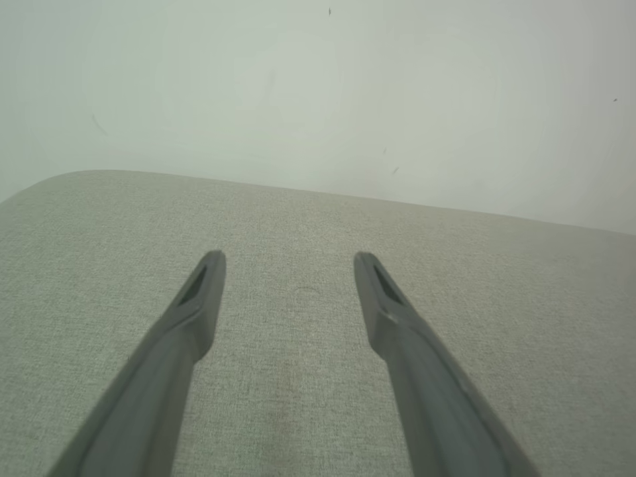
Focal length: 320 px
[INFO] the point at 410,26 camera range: 56.3 cm
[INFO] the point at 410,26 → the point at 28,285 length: 64.5 cm
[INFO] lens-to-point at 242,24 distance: 53.0 cm
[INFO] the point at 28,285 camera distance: 22.5 cm
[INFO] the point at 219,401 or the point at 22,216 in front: the point at 219,401
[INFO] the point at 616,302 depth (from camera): 35.1 cm
